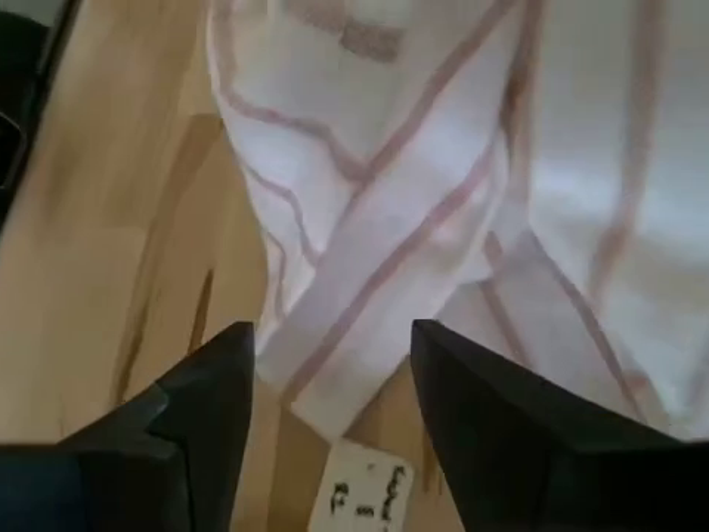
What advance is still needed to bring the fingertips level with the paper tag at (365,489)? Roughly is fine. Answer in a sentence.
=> Projected onto the approach axis, the distance from the fingertips to the paper tag at (365,489) comes to 0.06 meters.
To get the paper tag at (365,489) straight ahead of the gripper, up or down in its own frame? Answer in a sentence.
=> In gripper coordinates, pointing straight at the paper tag at (365,489) requires the gripper to move down.
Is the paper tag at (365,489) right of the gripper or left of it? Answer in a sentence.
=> The paper tag at (365,489) lies to the gripper's right.
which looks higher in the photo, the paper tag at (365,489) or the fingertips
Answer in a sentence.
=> In the photo, the fingertips appear higher than the paper tag at (365,489).
